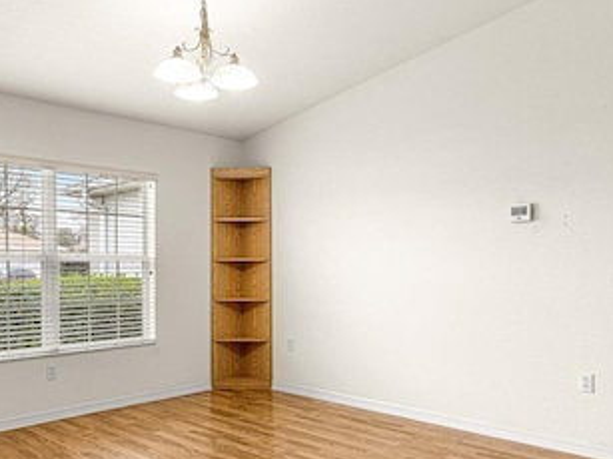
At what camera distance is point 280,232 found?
5.75 m

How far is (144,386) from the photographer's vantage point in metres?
4.99

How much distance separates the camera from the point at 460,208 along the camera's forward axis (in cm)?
451

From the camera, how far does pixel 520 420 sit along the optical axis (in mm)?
4120

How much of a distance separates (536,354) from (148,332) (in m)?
3.23

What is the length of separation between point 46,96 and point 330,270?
2847 mm

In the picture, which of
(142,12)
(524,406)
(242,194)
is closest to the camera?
(142,12)

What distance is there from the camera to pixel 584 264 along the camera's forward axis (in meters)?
3.96

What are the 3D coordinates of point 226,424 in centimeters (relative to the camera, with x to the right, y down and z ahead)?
(-65, 156, 438)

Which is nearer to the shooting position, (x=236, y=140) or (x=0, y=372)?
(x=0, y=372)

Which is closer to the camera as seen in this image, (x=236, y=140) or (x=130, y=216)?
(x=130, y=216)

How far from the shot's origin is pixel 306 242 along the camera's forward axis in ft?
18.1

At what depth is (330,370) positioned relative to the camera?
5.22 m

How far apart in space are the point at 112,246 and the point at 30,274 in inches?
30.9

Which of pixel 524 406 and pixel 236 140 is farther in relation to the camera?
pixel 236 140

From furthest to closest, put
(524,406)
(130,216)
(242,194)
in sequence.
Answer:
(242,194) > (130,216) > (524,406)

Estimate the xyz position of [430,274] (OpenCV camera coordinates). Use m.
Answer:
(0.95, 0.37, 4.63)

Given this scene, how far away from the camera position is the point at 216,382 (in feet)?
18.3

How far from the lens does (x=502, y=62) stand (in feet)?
14.3

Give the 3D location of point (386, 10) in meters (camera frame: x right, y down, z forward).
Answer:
(0.51, -1.46, 4.01)

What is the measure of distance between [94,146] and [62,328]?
1.57 metres

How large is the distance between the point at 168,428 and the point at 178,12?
117 inches

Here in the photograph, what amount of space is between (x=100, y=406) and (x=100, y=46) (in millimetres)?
2916
